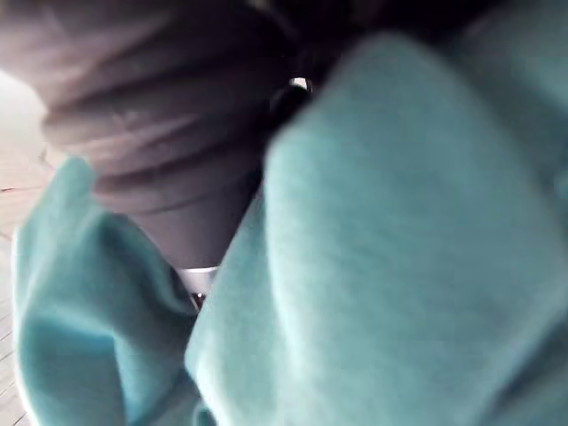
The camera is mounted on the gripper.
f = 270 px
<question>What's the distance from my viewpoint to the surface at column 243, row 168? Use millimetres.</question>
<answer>67 millimetres</answer>
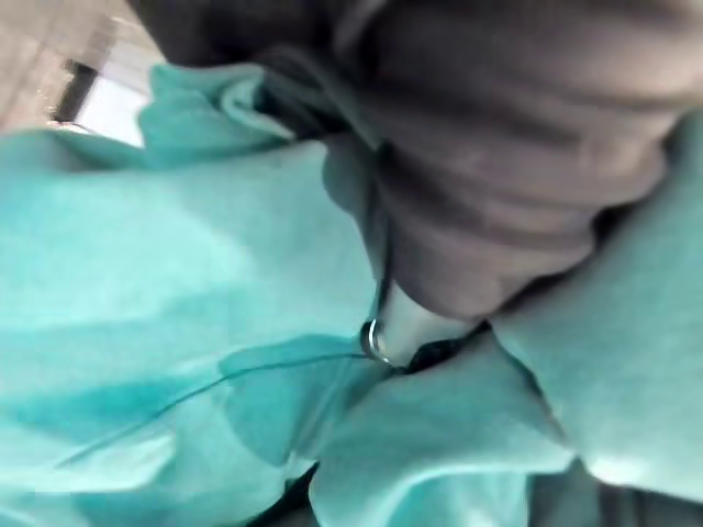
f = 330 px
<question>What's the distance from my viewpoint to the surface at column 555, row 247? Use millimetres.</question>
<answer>69 millimetres</answer>
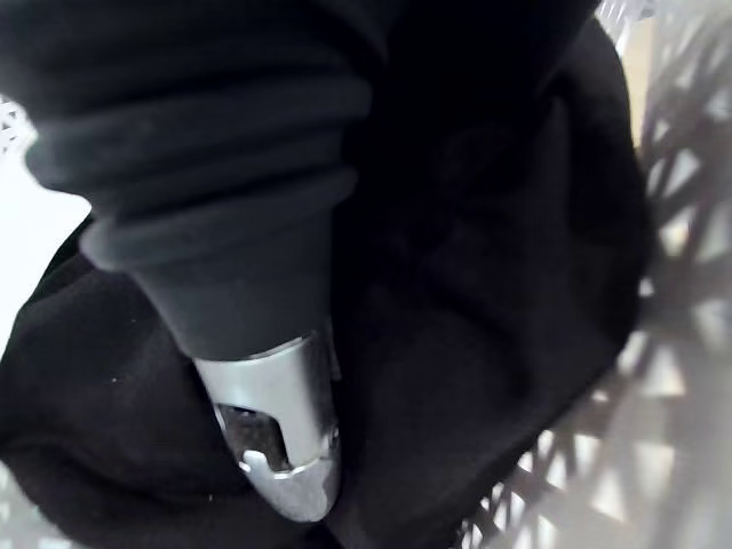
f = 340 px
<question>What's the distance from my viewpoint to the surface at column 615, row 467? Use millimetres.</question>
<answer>66 millimetres</answer>
